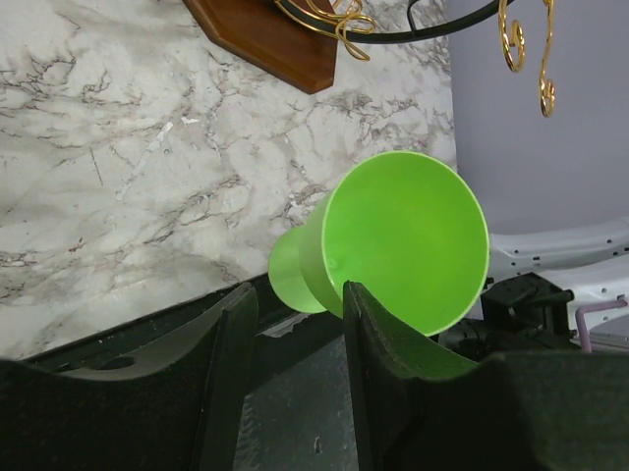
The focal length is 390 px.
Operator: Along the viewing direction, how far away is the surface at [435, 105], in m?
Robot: 0.752m.
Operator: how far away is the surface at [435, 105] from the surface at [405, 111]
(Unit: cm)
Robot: 12.0cm.
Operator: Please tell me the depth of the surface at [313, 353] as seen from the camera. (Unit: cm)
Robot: 51.6cm.
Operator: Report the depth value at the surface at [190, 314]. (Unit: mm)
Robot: 388mm.
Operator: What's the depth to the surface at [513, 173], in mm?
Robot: 791mm.
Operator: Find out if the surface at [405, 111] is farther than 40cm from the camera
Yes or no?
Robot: Yes.
